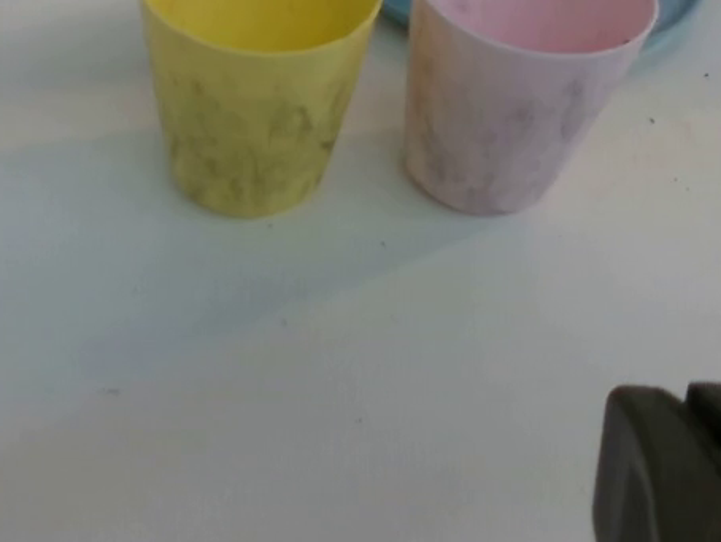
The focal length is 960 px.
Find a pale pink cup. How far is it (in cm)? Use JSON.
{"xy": [532, 13], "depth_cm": 34.1}
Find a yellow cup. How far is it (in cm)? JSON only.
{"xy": [261, 0], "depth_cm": 33.7}
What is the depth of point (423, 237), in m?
0.34
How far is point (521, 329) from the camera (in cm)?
32.9
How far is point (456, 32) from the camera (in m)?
0.28
